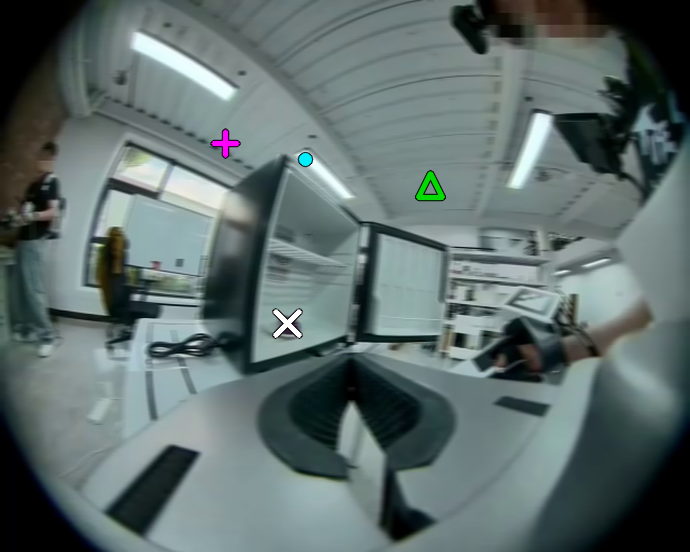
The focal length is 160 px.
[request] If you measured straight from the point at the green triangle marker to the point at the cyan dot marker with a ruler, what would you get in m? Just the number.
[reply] 2.18
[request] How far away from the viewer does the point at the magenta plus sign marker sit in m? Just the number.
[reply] 1.88
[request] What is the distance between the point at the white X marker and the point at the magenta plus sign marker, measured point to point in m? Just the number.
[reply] 3.28
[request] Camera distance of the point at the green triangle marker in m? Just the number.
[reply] 2.55
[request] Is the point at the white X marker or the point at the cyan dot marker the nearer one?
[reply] point at the white X marker
